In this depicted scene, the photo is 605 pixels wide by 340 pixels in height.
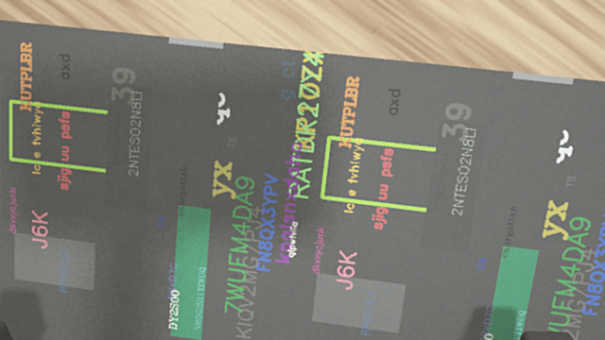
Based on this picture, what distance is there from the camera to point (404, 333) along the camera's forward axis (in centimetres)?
11.8

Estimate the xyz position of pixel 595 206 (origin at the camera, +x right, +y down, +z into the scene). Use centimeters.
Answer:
(6.9, 0.9, 10.9)

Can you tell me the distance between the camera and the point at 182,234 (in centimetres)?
11.9

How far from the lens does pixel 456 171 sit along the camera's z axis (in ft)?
0.36

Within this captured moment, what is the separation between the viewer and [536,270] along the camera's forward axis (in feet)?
0.37

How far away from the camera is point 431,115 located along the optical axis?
0.358 feet

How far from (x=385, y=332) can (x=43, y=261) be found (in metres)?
0.09

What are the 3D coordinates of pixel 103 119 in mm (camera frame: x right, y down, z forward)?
(-50, -13, 116)

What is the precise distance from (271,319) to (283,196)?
0.03m

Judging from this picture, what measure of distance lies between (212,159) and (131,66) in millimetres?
30

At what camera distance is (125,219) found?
0.12m

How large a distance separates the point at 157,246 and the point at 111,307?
0.073 ft

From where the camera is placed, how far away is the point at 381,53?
4.78 inches

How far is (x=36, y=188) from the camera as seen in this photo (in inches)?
4.75
